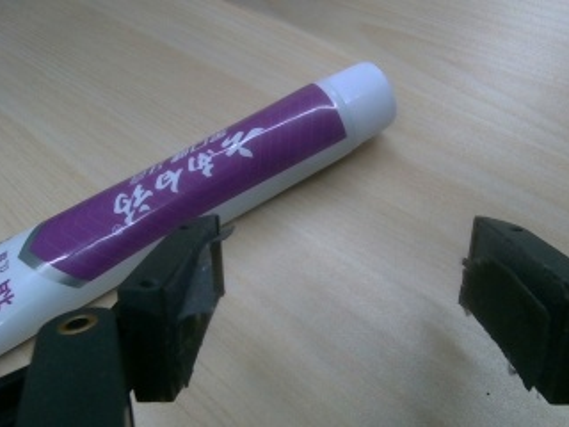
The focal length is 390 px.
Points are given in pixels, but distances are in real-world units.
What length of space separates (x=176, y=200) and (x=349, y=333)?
73 mm

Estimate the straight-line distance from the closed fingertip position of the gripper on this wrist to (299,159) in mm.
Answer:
40

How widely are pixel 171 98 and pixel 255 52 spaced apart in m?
0.050

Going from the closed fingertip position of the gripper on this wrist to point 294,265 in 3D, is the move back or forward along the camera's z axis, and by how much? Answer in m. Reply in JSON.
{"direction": "forward", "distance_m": 0.029}

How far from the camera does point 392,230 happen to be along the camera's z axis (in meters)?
0.142

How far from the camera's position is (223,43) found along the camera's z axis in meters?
0.209

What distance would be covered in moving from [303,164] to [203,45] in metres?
0.112

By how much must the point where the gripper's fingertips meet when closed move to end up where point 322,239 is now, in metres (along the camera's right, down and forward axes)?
(-0.001, 0.003, 0.033)

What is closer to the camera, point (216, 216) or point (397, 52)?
point (216, 216)

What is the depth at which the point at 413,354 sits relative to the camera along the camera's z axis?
0.120 m

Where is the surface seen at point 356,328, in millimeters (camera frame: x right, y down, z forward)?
(24, 38, 127)

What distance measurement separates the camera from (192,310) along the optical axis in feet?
0.258

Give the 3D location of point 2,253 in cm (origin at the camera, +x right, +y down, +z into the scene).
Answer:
(-9.4, 1.3, 13.4)

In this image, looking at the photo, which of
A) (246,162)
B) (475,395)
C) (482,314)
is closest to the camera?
(482,314)

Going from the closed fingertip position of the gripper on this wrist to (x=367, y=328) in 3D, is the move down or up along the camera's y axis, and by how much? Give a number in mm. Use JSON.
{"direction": "down", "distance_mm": 31}

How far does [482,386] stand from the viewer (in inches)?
4.44

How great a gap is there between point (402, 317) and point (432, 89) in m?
0.107

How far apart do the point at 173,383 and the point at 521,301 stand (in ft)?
0.219

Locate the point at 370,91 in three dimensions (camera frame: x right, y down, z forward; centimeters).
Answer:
(3.2, -4.5, 14.0)

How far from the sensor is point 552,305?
64 mm

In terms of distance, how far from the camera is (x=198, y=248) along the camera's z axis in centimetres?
8.1

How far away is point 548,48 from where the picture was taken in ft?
0.579

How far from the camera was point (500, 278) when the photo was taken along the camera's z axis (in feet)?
0.256

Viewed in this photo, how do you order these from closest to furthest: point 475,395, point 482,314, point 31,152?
1. point 482,314
2. point 475,395
3. point 31,152

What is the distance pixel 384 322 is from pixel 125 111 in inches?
6.12

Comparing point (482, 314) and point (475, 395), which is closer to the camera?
point (482, 314)

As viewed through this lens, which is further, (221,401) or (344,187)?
(344,187)
